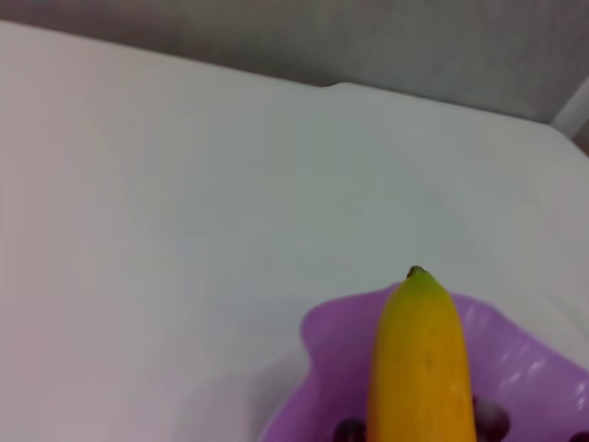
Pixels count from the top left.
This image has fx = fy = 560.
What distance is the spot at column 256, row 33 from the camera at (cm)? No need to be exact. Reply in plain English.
It's about 57 cm away.
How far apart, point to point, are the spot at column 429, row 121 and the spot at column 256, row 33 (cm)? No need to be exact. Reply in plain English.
My estimate is 21 cm.
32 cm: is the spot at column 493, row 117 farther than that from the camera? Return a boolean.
True
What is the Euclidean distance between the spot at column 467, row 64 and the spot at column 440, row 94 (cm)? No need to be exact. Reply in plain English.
About 5 cm apart.
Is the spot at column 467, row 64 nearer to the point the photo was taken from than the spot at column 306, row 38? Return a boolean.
False
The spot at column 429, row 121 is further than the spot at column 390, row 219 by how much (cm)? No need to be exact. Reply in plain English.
I'd say 19 cm.
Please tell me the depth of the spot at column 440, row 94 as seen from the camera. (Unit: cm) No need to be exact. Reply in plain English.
I'd estimate 73 cm.
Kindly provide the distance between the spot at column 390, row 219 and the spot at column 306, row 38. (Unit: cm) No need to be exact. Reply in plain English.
Somewhere around 25 cm.
